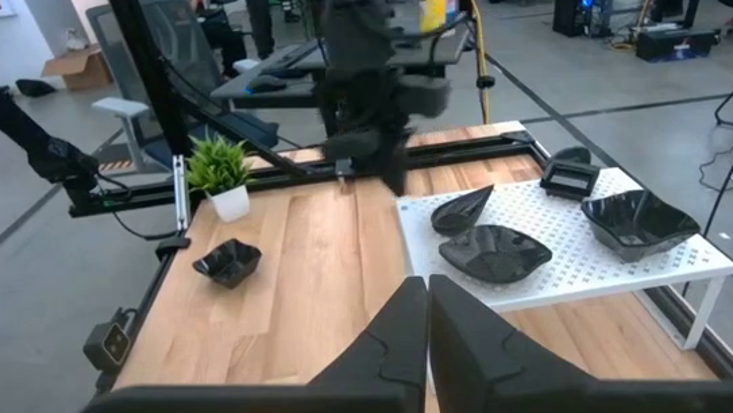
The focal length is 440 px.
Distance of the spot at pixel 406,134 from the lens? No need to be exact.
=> ~485 mm
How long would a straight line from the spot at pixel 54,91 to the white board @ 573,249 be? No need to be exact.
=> ~5926 mm
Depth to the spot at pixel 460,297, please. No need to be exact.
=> ~89 mm
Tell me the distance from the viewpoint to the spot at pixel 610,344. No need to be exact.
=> ~513 mm
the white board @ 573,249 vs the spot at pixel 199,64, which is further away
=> the spot at pixel 199,64
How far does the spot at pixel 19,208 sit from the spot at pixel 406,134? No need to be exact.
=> ~3230 mm
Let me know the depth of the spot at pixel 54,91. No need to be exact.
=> ~4961 mm
